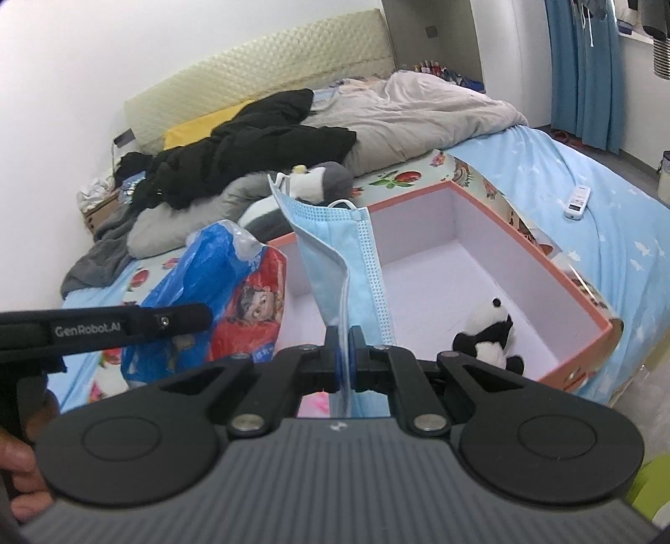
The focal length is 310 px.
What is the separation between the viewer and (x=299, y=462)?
0.050m

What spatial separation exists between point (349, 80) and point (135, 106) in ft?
4.909

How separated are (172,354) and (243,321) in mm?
51

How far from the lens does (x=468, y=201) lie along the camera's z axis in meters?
0.423

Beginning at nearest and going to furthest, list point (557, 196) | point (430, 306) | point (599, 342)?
point (599, 342) < point (430, 306) < point (557, 196)

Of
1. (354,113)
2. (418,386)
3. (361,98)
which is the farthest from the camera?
(361,98)

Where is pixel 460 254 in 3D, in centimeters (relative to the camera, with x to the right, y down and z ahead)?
(20.1, -1.2, 48.9)

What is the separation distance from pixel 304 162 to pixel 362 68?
1507mm

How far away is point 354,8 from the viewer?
1.561 m

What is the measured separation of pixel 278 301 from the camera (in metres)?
0.201

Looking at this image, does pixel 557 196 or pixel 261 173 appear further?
pixel 261 173

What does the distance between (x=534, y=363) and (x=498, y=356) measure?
0.237 feet

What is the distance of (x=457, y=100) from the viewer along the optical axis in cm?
93.9

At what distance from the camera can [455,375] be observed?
81mm

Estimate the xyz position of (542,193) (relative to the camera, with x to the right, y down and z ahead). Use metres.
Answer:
(0.434, -0.145, 0.550)

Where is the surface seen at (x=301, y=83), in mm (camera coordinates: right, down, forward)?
(-243, -1152, 1762)

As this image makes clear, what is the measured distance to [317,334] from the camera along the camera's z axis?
1.470ft

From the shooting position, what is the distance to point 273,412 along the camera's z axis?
0.065 m

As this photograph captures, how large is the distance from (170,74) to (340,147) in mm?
1756

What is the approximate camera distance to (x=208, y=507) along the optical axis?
0.036 metres

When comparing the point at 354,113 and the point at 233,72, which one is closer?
the point at 354,113

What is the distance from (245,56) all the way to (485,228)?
1.922 metres

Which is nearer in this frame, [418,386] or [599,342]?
[418,386]
